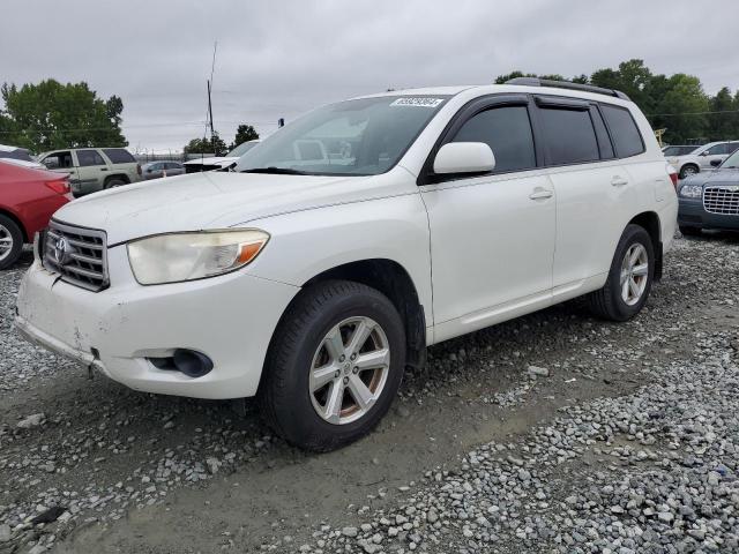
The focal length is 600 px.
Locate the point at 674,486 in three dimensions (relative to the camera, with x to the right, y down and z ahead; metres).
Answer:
(1.31, 0.90, 2.57)

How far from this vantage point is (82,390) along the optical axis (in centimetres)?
371

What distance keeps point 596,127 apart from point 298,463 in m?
3.33

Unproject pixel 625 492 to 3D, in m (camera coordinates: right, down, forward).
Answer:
(1.08, 0.91, 2.55)

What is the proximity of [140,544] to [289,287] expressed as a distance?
1.15 metres

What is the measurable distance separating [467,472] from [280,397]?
0.92 meters

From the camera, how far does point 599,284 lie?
4465 mm

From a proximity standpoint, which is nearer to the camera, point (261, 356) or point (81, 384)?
point (261, 356)

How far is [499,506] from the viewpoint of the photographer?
98.5 inches

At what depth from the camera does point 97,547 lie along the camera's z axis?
2.31m

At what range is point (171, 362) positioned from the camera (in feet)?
8.43

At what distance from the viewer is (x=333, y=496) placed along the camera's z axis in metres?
2.61

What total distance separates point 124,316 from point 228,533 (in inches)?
37.9

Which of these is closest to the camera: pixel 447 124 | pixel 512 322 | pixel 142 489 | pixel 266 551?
pixel 266 551

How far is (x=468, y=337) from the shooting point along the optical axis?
4.51m

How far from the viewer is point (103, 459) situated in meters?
2.93

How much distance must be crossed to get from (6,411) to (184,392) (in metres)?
1.66

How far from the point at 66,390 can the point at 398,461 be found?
2205 millimetres

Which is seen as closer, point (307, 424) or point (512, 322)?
point (307, 424)

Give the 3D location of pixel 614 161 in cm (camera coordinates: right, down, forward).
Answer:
(186, -88, 457)

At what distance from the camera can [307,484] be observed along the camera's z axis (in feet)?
8.84

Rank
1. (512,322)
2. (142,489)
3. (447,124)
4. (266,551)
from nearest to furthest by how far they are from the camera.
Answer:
(266,551) → (142,489) → (447,124) → (512,322)

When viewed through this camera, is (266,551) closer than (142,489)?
Yes
